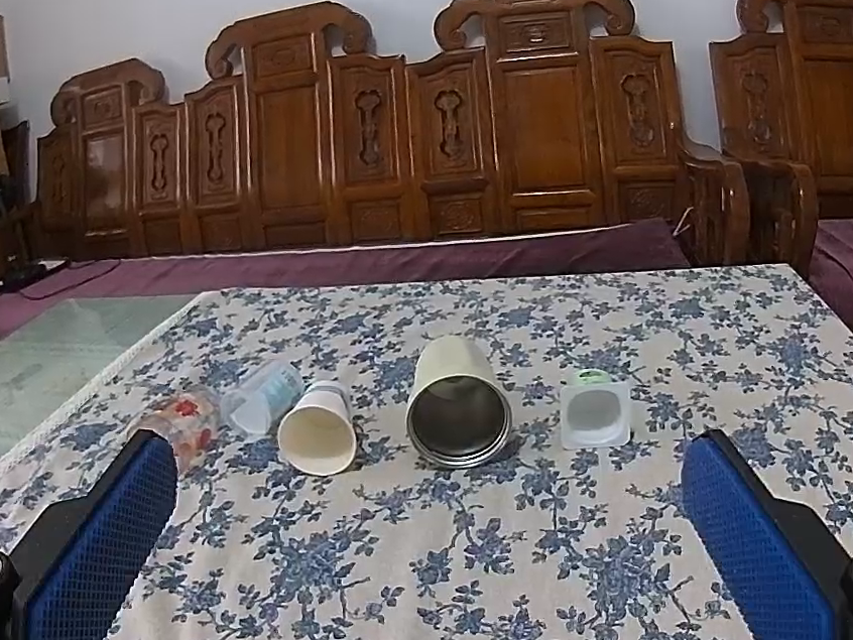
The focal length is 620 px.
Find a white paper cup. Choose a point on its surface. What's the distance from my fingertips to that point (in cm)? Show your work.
Where the fingertips would meet: at (433, 436), depth ≈ 12.9 cm
White paper cup: at (317, 438), depth ≈ 53.7 cm
Forward = object depth − fingertip depth = 53.7 − 12.9 = 40.8 cm
Right of the fingertips ≈ -10.1 cm
Down from the fingertips ≈ 11.9 cm
Straight-line distance = √(forward² + right² + down²) = √(40.8² + (-10.1)² + 11.9²) = 43.7 cm
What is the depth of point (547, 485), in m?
0.487
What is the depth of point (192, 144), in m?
1.782
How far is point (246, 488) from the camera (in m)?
0.525
